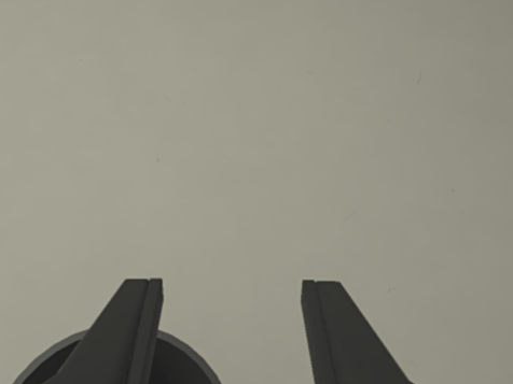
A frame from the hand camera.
From the end effector fingertips to the point at <354, 173> it is 26.3 cm.
From the end effector fingertips to the point at <10, 125> it is 30.7 cm.
